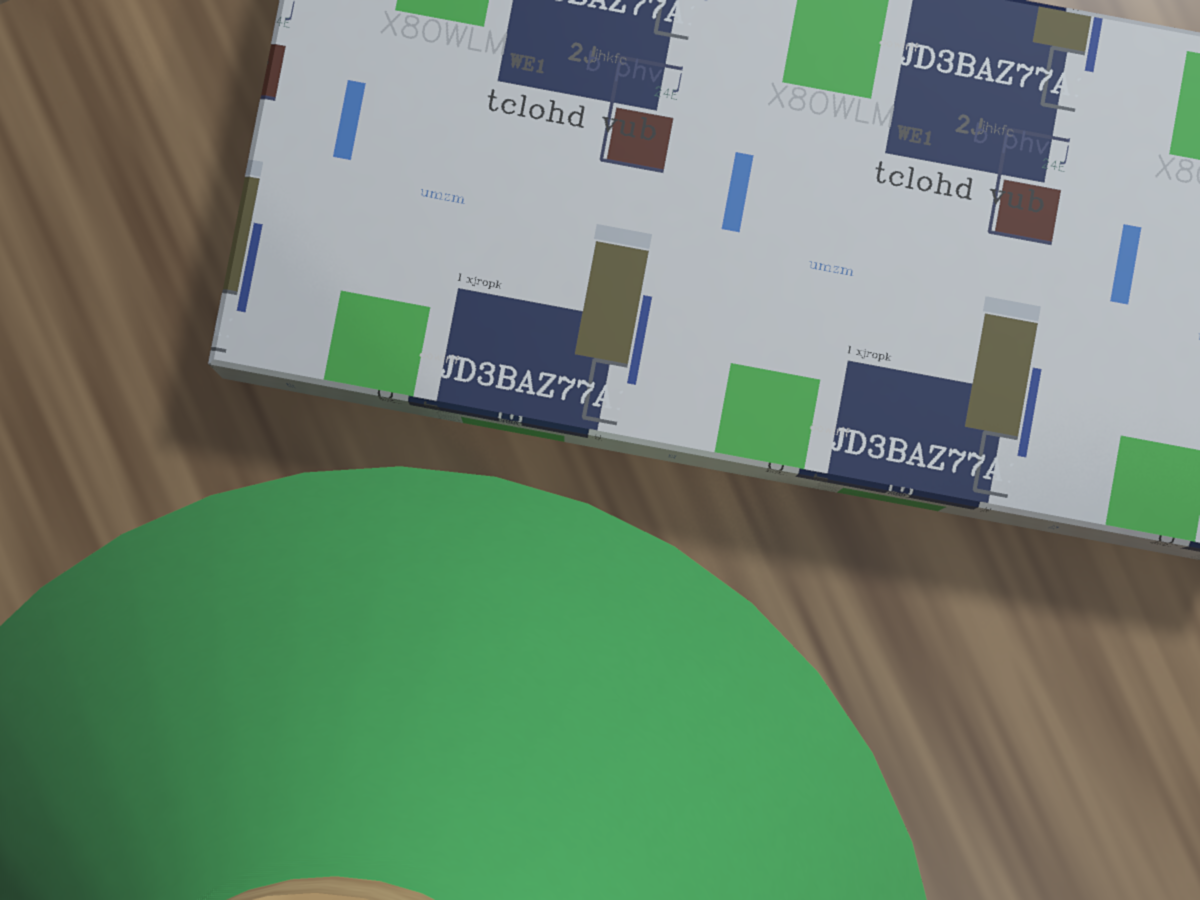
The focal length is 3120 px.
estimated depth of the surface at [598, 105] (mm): 465
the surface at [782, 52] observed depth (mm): 466
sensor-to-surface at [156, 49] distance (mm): 487
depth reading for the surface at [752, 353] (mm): 462
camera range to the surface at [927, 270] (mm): 464
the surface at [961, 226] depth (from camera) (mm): 464
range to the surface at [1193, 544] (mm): 461
